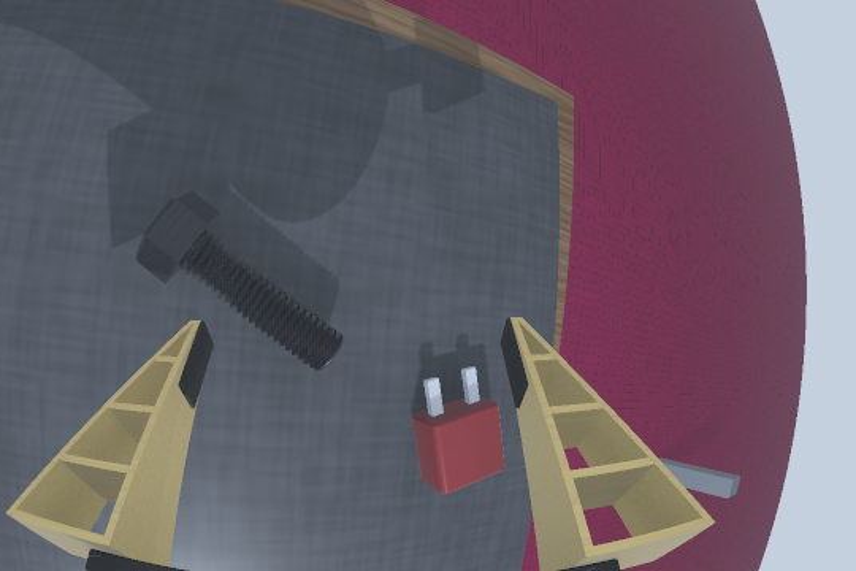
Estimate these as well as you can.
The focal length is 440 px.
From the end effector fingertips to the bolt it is 2 inches.
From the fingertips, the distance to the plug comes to 4 inches.
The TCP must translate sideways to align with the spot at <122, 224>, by 4 inches to the left.
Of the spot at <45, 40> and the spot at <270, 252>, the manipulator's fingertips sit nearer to the spot at <270, 252>.
